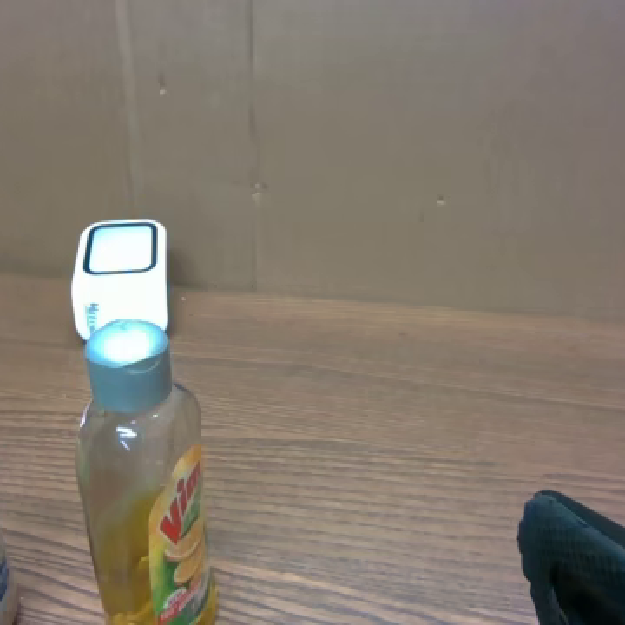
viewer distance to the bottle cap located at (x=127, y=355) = 20.3 centimeters
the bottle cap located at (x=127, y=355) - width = 2.9 centimeters
